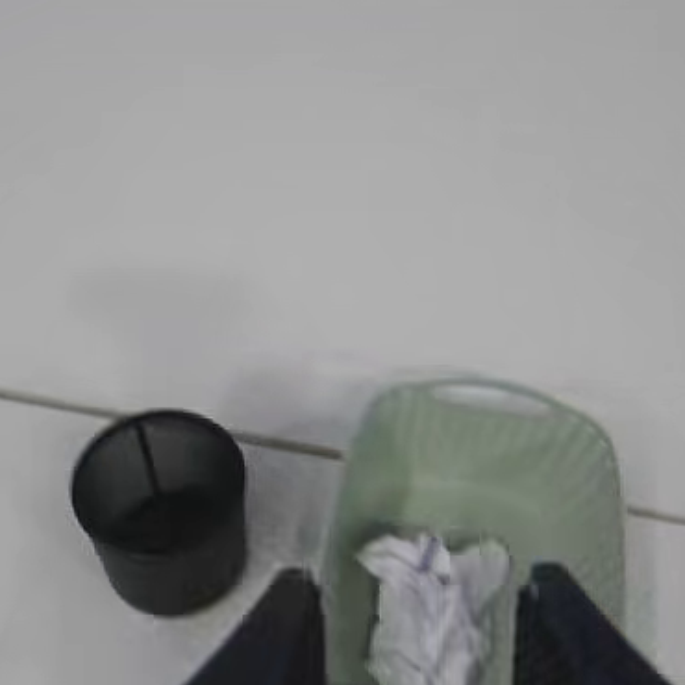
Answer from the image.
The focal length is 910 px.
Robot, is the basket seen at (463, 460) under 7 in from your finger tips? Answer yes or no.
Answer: No.
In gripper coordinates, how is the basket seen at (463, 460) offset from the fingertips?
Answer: Right 1.5 in; down 7.6 in; forward 15.7 in.
